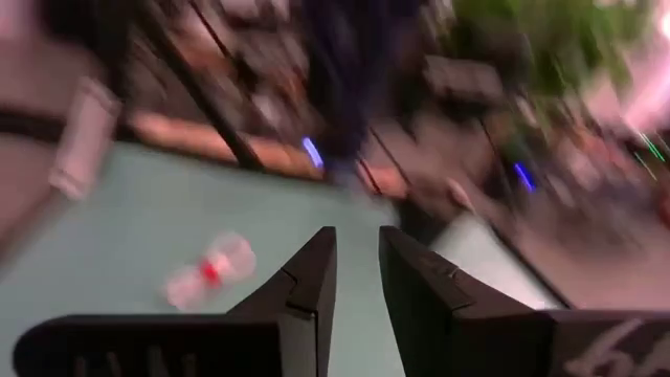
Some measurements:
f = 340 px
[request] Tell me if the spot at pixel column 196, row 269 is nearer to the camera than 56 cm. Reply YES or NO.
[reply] YES.
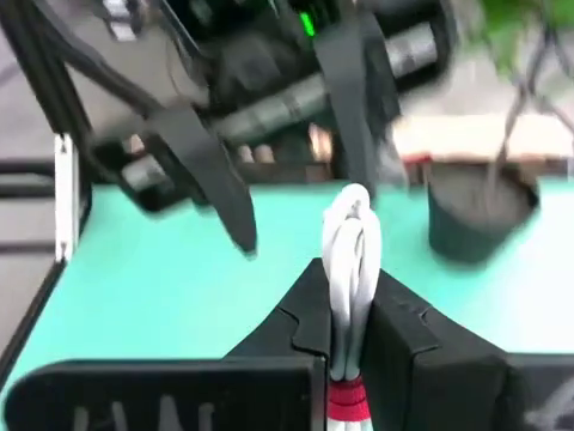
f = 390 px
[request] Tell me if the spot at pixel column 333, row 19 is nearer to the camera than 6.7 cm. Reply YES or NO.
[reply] NO.
